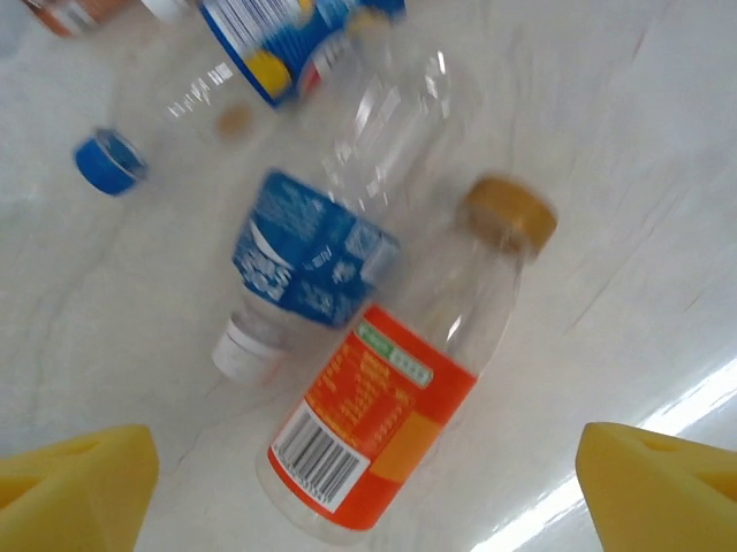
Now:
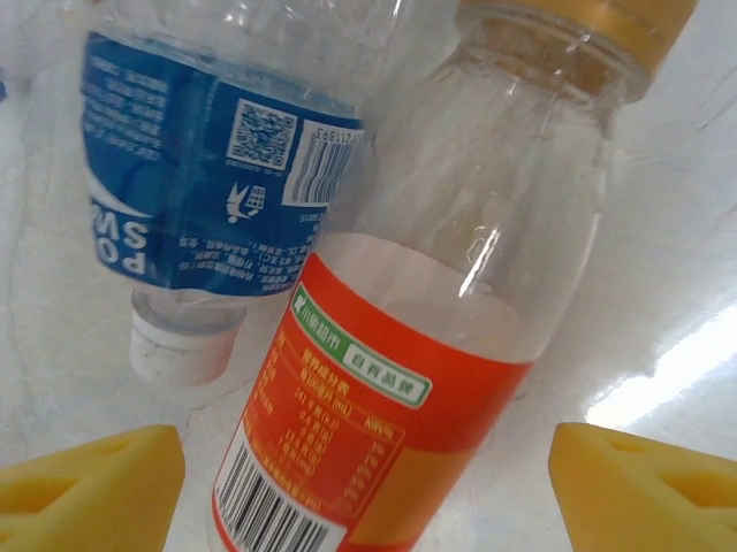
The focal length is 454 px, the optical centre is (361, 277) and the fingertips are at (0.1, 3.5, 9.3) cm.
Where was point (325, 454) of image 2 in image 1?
[368, 411]
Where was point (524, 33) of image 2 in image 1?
[486, 222]
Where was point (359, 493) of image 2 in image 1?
[383, 437]
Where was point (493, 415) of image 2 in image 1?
[455, 405]
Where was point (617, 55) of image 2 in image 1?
[526, 241]
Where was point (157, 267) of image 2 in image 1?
[285, 298]
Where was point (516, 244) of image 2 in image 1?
[475, 317]
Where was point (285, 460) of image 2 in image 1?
[341, 416]
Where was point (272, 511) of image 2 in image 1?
[324, 450]
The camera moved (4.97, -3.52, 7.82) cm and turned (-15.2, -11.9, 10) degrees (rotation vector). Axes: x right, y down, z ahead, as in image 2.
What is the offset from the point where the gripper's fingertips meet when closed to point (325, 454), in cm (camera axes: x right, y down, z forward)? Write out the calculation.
Match in image 1: (368, 411)
Lens distortion: small
With the camera's turn undone = (368, 411) rotated by (15.2, 11.9, -10) degrees = (475, 278)
Shift in y = 278 - 454 = -176 px
Pixels from centre = 278 - 277 = 1 px
Depth = (focal length × move down - pixels from centre × move ahead) / shift = (454 × (-3.52) - 1 × 7.82) / (-176) = (-1598.08 - 7.82) / (-176) = -1605.9 / (-176) = 9.1 cm
Right of the camera = (x - centre x) × depth / focal length = (325 - 361) × 9.1 / 454 = -0.7 cm
Down from the camera = (y - centre y) × depth / focal length = (454 - 277) × 9.1 / 454 = 3.5 cm
Offset = (right, down, depth) - fingertips = (-0.7, 3.5, 9.1) - (0.1, 3.5, 9.3) = (-0.8, 0.0, -0.2) cm
Between the fingers? yes
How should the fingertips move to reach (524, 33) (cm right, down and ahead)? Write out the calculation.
Match in image 1: (486, 222)
Lens distortion: small
With the camera's turn undone = (486, 222) rotated by (15.2, 11.9, -10) degrees = (585, 47)
Shift in x = 585 - 524 = 61 px
Pixels from centre = 585 - 361 = 224 px
Depth = (focal length × move right - pixels from centre × move ahead) / shift = (454 × 4.97 - 224 × 7.82) / 61 = (2256.38 - 1751.68) / 61 = 504.7 / 61 = 8.3 cm
Right of the camera = (x - centre x) × depth / focal length = (524 - 361) × 8.3 / 454 = 3.0 cm
Down from the camera = (y - centre y) × depth / focal length = (33 - 277) × 8.3 / 454 = -4.5 cm
Offset = (right, down, depth) - fingertips = (3.0, -4.5, 8.3) - (0.1, 3.5, 9.3) = (2.9, -8.0, -1.0) cm
Between the fingers? no
